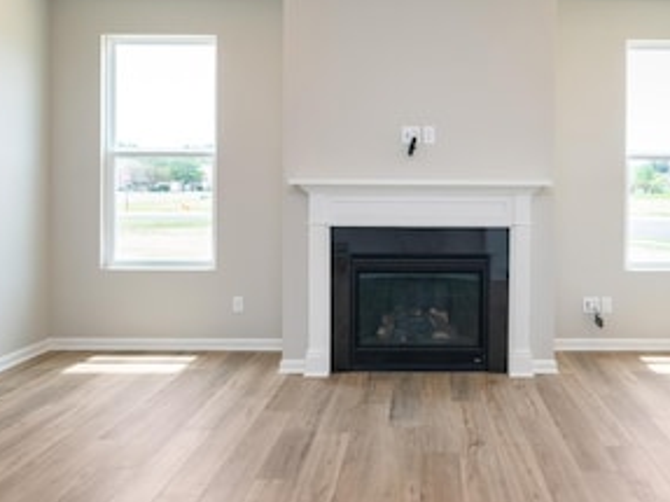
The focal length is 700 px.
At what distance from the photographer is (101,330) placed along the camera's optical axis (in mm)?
5492

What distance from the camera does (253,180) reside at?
5.22 m

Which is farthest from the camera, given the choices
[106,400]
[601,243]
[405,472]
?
[601,243]

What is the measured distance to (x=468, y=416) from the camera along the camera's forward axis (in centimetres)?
378

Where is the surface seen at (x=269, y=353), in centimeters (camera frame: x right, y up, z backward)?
(-45, -72, -525)

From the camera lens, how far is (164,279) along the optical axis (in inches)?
212

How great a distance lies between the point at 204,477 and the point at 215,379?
4.86ft

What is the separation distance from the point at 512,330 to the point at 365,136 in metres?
1.60

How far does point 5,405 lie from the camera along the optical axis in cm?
421

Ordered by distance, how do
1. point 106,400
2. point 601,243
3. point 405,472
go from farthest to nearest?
point 601,243
point 106,400
point 405,472

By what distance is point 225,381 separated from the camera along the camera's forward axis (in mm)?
4545

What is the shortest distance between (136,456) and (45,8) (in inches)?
137

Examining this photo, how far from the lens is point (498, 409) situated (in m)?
3.88

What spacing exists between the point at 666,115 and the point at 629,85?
0.37 metres

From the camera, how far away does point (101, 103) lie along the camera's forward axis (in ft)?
17.3

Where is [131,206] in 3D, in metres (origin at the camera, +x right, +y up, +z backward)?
(-1.50, 0.36, -5.43)

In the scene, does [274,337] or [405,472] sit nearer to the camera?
[405,472]

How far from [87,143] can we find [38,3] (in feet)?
3.46

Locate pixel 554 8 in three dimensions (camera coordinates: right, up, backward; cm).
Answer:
(146, 161, -432)

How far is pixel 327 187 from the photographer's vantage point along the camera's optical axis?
15.0 feet

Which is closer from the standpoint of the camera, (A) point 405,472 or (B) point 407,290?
(A) point 405,472

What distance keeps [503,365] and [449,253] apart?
2.66 ft

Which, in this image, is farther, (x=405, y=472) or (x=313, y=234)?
(x=313, y=234)
